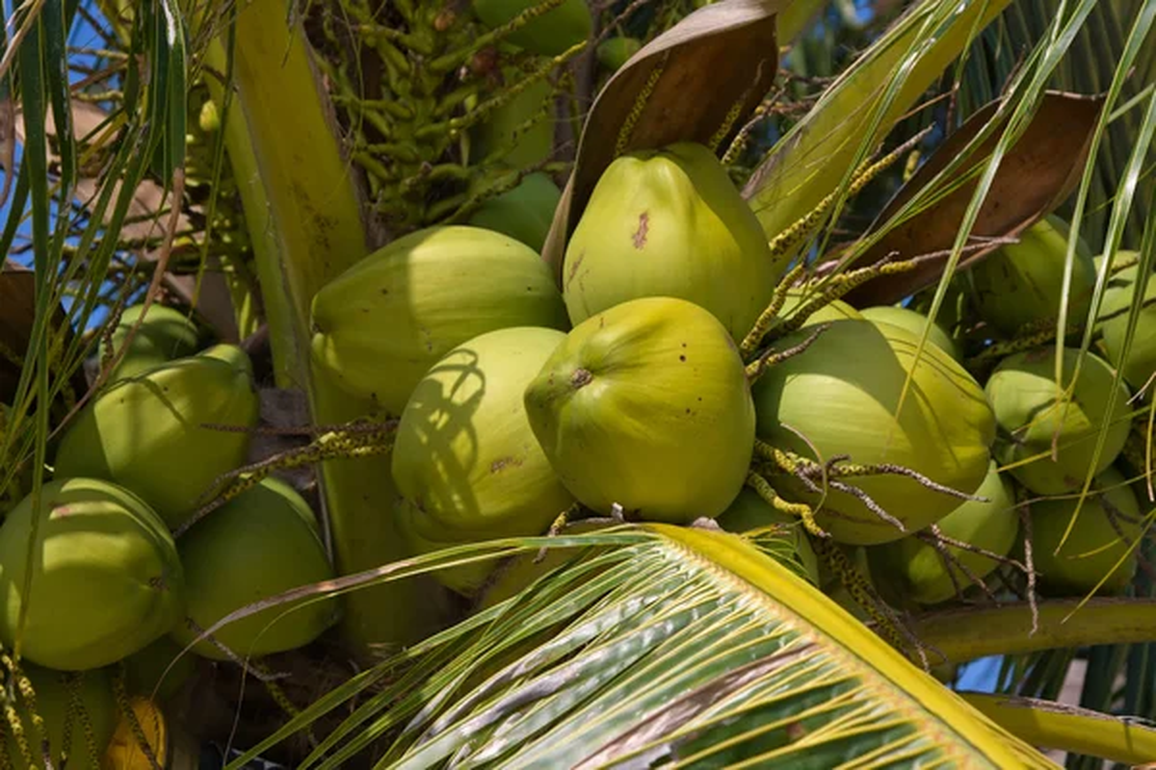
What length does the green coconut at [476, 451] have, in metres?
=> Approx. 0.23 m.
What's the distance to the green coconut at [476, 451] from the camera position, in metres?
=> Approx. 2.05 m.
